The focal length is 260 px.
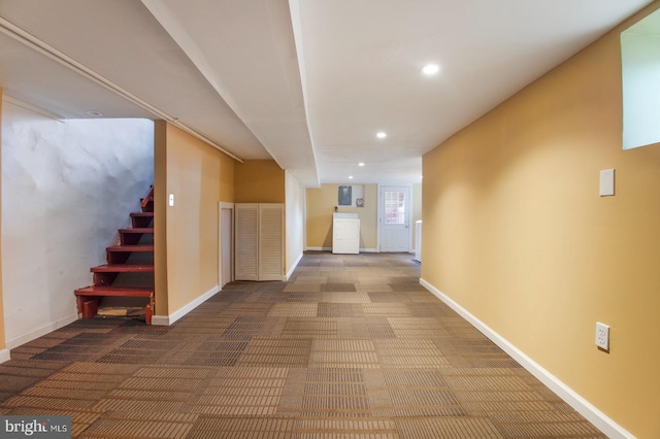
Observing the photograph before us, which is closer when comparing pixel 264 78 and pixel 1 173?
pixel 264 78

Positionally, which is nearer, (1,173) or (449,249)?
(1,173)

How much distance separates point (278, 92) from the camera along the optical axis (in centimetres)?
192

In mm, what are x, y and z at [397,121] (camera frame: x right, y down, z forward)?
(736, -1073, 2848)

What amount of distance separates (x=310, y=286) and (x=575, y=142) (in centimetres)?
365

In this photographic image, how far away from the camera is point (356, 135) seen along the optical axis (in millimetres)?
3330

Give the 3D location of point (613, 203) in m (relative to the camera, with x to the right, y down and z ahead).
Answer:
(1.56, -0.09, 1.44)

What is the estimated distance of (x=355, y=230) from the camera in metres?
7.97

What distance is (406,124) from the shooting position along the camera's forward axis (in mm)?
2951

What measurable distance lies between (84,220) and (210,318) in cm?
186

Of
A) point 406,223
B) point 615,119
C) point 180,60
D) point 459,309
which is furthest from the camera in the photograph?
point 406,223

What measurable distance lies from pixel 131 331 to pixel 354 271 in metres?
3.86

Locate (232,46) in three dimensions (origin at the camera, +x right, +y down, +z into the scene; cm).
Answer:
(-53, -94, 143)

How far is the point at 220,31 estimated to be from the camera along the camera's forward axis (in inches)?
52.0

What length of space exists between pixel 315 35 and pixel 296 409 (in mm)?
2230

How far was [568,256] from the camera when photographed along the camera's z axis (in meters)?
1.70

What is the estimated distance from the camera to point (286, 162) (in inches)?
165

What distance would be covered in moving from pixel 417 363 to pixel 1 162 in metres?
3.72

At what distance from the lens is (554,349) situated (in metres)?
1.79

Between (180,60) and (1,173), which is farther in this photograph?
(1,173)

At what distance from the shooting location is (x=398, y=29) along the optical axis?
57.6 inches

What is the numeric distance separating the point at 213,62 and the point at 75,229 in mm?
2742

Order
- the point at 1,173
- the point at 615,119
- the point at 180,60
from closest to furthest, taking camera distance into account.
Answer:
the point at 615,119 < the point at 180,60 < the point at 1,173
